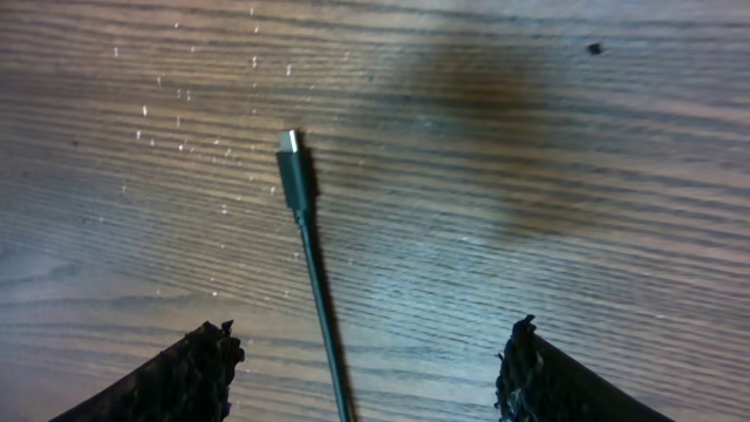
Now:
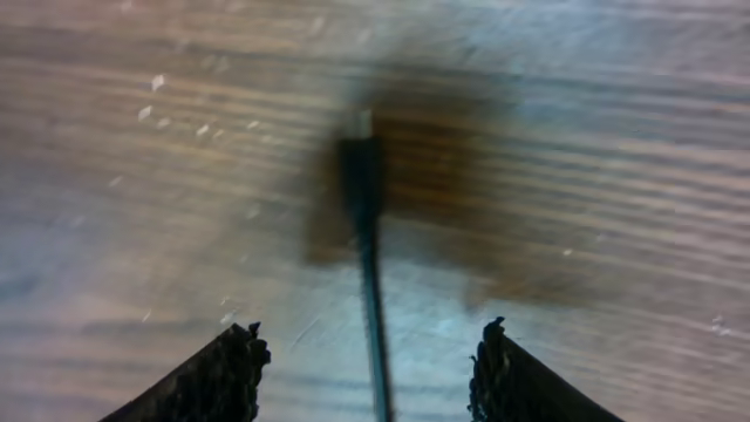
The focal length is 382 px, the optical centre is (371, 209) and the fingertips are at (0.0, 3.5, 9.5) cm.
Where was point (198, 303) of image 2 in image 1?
[193, 282]
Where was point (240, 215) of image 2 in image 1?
[216, 211]
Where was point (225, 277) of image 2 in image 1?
[210, 261]
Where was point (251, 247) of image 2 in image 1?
[226, 237]
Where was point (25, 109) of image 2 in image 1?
[54, 134]
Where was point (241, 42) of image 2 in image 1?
[200, 78]
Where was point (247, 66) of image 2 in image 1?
[207, 96]
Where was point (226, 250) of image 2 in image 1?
[209, 240]
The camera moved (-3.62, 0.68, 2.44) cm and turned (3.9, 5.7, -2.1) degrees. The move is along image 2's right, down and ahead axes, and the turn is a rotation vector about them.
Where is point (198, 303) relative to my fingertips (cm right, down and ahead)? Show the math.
In image 1: (193, 282)
Lens distortion: small
Corrected for the turn = (193, 282) rotated by (-3.9, -5.7, 2.1) degrees = (138, 306)
Shift in x = 138 - 198 = -60 px
Pixels from centre = 138 - 371 = -233 px
Depth = (focal length × move right - pixels from centre × move ahead) / shift = (382 × (-3.62) - (-233) × 2.44) / (-60) = (-1382.84 - (-568.52)) / (-60) = -814.32 / (-60) = 13.6 cm
Right of the camera = (x - centre x) × depth / focal length = (198 - 371) × 13.6 / 382 = -6.2 cm
Down from the camera = (y - centre y) × depth / focal length = (303 - 209) × 13.6 / 382 = 3.3 cm
Offset = (right, down, depth) - fingertips = (-6.2, 3.3, 13.6) - (0.0, 3.5, 9.5) = (-6.2, -0.2, 4.1) cm
Between the fingers? no
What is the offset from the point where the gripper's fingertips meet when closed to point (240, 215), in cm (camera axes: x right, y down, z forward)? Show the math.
In image 1: (216, 211)
Lens distortion: small
Corrected for the turn = (216, 211) rotated by (-3.9, -5.7, 2.1) degrees = (169, 231)
Shift in x = 169 - 240 = -71 px
Pixels from centre = 169 - 371 = -202 px
Depth = (focal length × move right - pixels from centre × move ahead) / shift = (382 × (-3.62) - (-202) × 2.44) / (-71) = (-1382.84 - (-492.88)) / (-71) = -889.96 / (-71) = 12.5 cm
Right of the camera = (x - centre x) × depth / focal length = (240 - 371) × 12.5 / 382 = -4.3 cm
Down from the camera = (y - centre y) × depth / focal length = (215 - 209) × 12.5 / 382 = 0.2 cm
Offset = (right, down, depth) - fingertips = (-4.3, 0.2, 12.5) - (0.0, 3.5, 9.5) = (-4.3, -3.3, 3.0) cm
Between the fingers? no
